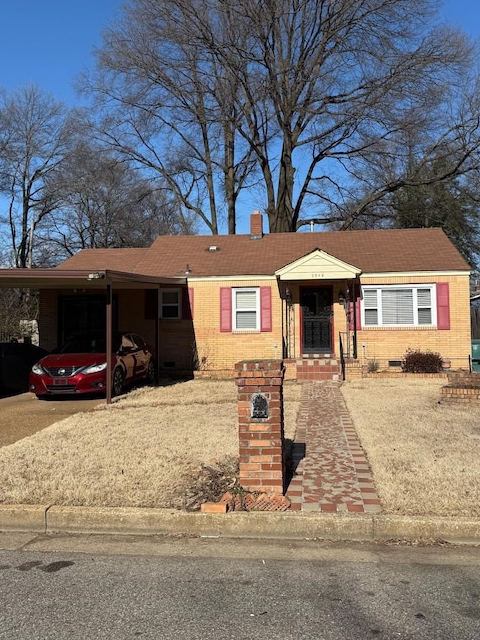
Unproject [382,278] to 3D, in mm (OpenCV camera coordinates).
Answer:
(4263, -1244, 17842)

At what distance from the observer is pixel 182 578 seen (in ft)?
14.0

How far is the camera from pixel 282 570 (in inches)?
174

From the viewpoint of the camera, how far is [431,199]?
31.0 m

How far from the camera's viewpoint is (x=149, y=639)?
342cm

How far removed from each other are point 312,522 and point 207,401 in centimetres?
733

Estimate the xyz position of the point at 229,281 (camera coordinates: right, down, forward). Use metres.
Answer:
(-0.32, -1.20, 18.62)

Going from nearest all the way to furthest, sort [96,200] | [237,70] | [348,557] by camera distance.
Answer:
[348,557] → [237,70] → [96,200]

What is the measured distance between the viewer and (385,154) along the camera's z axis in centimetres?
2746

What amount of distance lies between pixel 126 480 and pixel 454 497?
10.6ft

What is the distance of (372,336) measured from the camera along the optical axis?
17870mm

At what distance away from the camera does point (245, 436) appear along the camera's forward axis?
226 inches

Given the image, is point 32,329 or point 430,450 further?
point 32,329

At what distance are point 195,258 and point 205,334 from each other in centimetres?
305

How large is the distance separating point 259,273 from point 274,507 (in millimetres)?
13411

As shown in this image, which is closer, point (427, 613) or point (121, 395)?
point (427, 613)

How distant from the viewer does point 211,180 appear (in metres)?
33.1

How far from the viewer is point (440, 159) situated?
27.6 meters

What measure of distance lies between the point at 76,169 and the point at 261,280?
81.0 ft

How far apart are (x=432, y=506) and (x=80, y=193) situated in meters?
37.3

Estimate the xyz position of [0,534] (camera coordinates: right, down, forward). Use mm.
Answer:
(-2095, 1874, 5371)

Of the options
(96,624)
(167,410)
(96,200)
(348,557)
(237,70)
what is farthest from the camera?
(96,200)

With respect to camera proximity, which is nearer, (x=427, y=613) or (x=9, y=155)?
(x=427, y=613)
